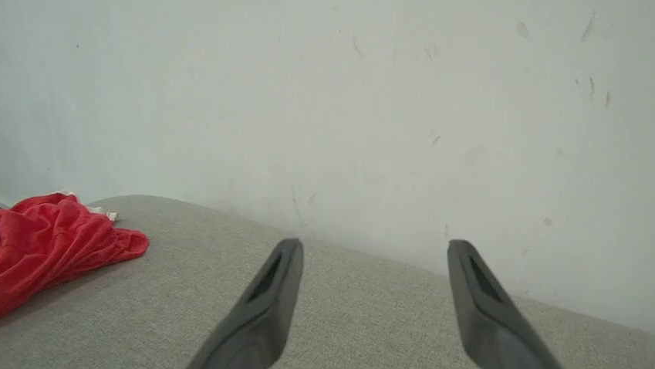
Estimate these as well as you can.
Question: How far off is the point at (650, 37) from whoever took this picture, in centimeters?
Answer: Estimated at 32.6 cm.

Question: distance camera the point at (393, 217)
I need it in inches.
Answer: Somewhere near 22.3 in.

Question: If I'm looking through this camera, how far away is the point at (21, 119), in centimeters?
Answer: Around 106.0 cm.

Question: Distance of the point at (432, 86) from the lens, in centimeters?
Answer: 45.8 cm from the camera.

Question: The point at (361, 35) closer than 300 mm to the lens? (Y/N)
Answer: N

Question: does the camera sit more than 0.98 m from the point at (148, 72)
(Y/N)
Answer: N

